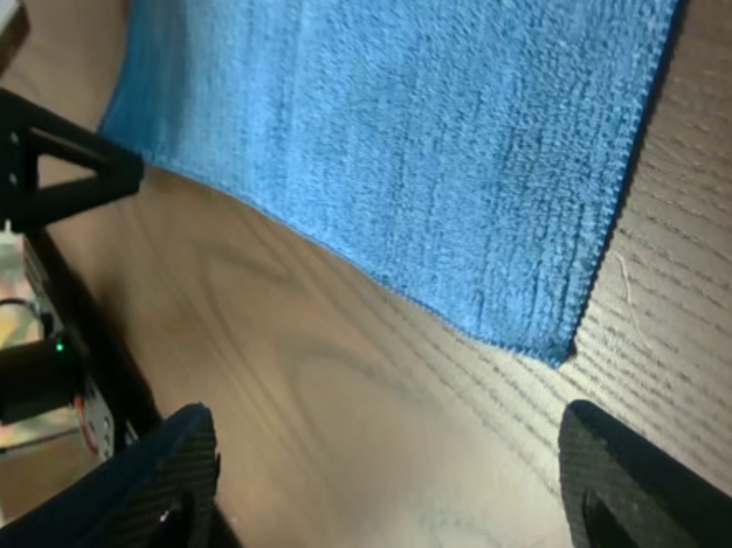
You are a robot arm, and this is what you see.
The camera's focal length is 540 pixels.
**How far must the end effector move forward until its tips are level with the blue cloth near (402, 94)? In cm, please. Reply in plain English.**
Around 11.4 cm forward.

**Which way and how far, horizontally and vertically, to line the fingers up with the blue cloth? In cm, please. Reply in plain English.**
0.7 cm right and 4.3 cm up, then it's aligned.

